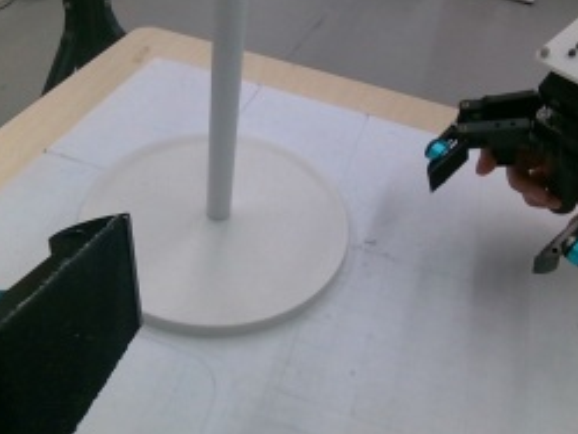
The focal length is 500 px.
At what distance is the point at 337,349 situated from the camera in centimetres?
34.2

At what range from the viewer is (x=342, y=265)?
39.6 cm

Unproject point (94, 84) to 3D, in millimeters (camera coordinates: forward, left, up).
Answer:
(553, 212, 144)

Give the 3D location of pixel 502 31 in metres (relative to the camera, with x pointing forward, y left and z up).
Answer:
(2.317, -1.010, 0.878)

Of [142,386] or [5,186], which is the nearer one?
[142,386]

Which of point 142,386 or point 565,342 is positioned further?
point 565,342

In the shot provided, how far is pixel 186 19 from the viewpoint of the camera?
78.59 inches

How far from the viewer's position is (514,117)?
1.173 feet

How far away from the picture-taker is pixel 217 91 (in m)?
0.316

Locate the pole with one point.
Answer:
(228, 98)

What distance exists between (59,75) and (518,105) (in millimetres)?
1212

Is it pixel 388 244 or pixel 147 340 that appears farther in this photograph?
pixel 388 244

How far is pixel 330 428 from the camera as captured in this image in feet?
0.989

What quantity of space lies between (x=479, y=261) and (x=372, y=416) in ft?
0.577

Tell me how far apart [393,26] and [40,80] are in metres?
1.437

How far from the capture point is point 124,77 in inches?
22.67

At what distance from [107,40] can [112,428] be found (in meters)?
1.237

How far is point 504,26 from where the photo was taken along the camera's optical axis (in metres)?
2.369
